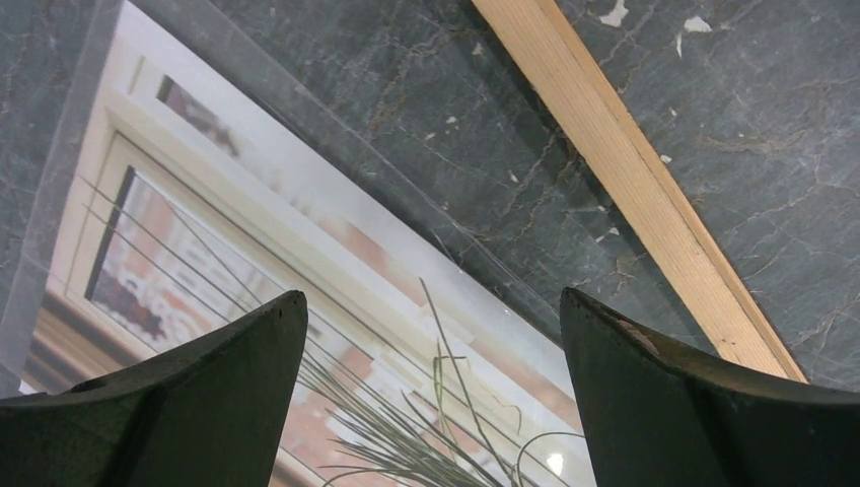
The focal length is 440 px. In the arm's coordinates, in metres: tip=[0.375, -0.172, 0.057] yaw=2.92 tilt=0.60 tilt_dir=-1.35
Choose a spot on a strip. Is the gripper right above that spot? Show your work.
Strip: pixel (529, 24)
Going straight down, the gripper lands at: (458, 258)
Gap right in the image ≈ 0.024 m
Gap up in the image ≈ 0.088 m
Image right, in the arm's axes = (cos(yaw), sin(yaw)) = (cos(2.92), sin(2.92)) = (-0.976, 0.220)
Image up, in the arm's axes = (-sin(yaw), cos(yaw)) = (-0.220, -0.976)
Move = gap right × image right + gap up × image up = 0.024 × (-0.976, 0.220) + 0.088 × (-0.220, -0.976) = (-0.043, -0.081) m
Target = tip + move = (0.375, -0.172) + (-0.043, -0.081) = (0.332, -0.253) m
Length of the move = √((-0.043)² + (-0.081)²) = 0.092 m
Lined up (within 0.02 m)? 0.092 ≥ 0.02, so no
